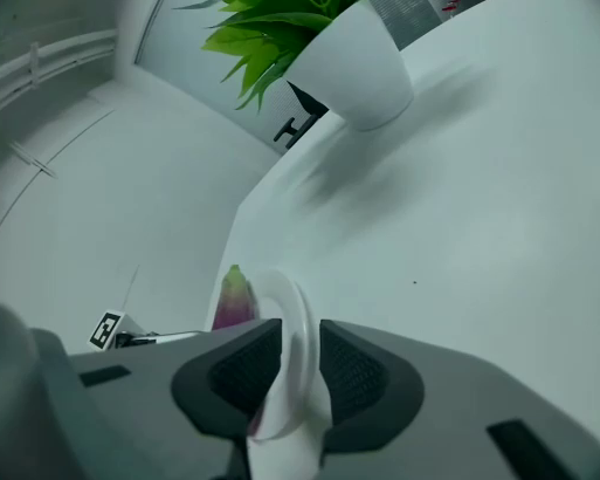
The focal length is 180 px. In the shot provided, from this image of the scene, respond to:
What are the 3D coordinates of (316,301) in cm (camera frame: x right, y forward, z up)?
(1.2, 12.7, -4.6)

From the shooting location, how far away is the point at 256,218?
32.1 cm

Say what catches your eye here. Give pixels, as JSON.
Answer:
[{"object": "eggplant", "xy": [235, 302]}]

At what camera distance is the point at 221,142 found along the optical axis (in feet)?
5.440

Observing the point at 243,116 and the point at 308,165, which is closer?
the point at 308,165

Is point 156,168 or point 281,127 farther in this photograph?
point 281,127

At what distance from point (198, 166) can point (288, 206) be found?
5.243ft

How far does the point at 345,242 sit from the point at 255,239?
0.184m

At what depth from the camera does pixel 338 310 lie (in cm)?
10.9

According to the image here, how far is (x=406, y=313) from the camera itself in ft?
0.253

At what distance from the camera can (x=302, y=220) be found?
189 millimetres

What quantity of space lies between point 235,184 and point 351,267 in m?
1.719

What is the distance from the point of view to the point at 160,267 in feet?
3.218

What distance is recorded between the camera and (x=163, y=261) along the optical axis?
1.003 m

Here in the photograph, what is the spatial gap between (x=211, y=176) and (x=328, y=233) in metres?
1.652

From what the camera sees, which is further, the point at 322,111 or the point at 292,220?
the point at 322,111

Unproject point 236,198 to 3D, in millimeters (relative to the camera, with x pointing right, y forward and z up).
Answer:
(-585, 1567, 384)

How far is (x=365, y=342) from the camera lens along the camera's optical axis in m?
0.074
